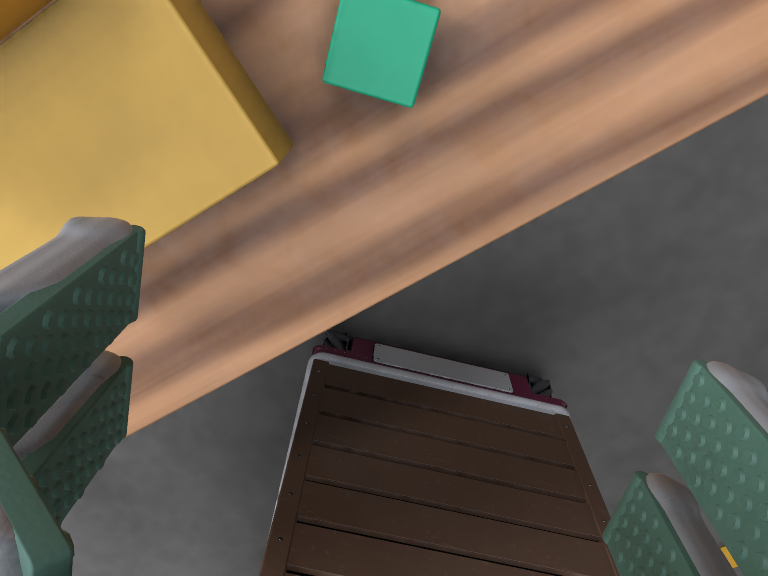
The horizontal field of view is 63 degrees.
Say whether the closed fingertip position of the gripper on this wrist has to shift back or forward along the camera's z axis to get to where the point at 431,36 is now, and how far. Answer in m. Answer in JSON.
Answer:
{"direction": "forward", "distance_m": 0.179}

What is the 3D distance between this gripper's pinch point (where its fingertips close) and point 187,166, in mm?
238

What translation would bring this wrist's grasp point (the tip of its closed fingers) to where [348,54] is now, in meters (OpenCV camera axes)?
(-0.021, -0.142, 0.183)

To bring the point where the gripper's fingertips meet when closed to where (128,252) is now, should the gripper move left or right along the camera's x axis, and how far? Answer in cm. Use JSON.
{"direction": "left", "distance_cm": 4.9}

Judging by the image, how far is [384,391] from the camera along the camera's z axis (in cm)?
111.4

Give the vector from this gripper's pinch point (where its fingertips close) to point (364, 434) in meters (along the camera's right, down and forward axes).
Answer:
(-0.034, 0.210, 0.856)

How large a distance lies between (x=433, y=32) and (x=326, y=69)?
0.057 metres

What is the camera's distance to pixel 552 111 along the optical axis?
36.0 cm

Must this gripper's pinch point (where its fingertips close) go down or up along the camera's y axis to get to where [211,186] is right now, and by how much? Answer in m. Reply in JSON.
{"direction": "up", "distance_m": 0.078}

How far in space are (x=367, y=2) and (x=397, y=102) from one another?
5.0 cm

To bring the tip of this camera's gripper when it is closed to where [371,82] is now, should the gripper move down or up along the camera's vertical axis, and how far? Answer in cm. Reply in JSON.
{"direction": "up", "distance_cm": 13.0}

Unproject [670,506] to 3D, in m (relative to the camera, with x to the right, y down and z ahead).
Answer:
(0.060, 0.045, 0.130)

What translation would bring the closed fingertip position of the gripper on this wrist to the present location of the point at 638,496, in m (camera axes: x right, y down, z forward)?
(0.052, 0.022, 0.001)

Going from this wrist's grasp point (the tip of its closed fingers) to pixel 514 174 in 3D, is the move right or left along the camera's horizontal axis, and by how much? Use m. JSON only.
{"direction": "right", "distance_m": 0.076}

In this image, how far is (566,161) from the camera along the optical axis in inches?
14.62

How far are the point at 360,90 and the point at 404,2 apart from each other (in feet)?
0.155

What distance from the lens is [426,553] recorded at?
80.2 centimetres

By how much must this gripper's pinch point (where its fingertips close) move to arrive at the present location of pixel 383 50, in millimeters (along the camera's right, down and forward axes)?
(-3, -144, 182)

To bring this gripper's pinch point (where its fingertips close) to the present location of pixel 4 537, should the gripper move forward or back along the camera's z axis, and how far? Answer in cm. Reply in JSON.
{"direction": "back", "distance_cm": 8.0}

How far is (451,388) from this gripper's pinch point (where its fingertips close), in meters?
1.059
